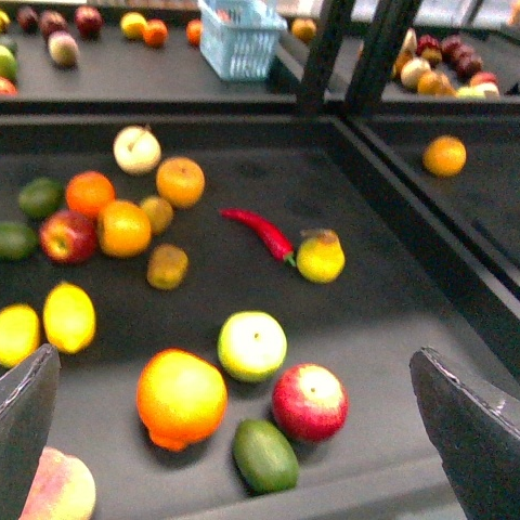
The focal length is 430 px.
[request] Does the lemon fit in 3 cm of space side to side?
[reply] No.
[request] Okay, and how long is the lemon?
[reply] Approximately 9.2 cm.
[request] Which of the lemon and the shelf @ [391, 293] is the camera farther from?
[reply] The shelf, by depth.
